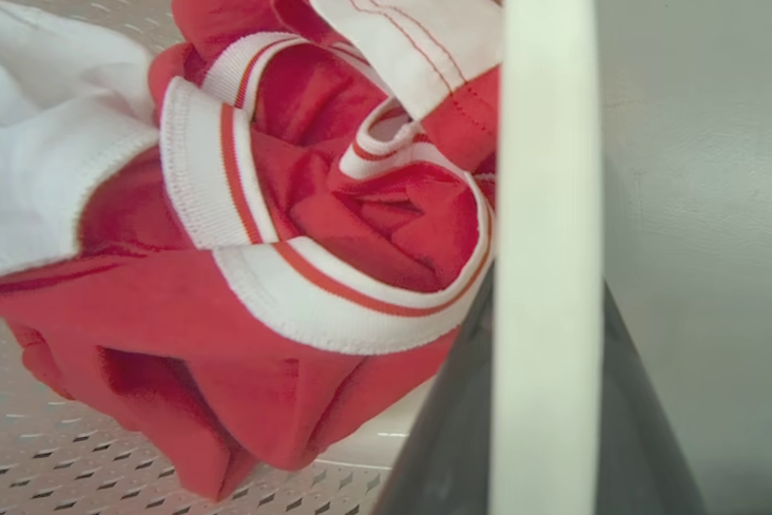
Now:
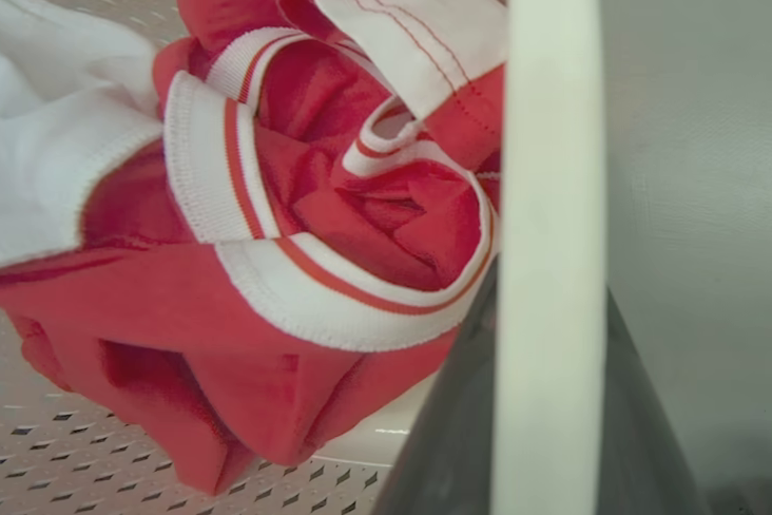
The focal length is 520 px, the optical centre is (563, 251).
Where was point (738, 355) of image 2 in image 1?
[740, 361]
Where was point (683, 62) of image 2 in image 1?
[682, 70]
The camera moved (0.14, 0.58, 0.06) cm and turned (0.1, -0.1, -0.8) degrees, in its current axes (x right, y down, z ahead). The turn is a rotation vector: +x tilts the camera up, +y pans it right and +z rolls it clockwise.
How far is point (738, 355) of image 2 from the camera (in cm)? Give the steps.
Same point in image 1: (740, 361)
Lens distortion: small
With the camera's turn undone = (740, 361) rotated by (-0.1, 0.1, 0.8) degrees = (740, 364)
Parallax in y = 364 - 355 = 9 px, too small to triangulate
Estimated depth ~ 31.3 cm
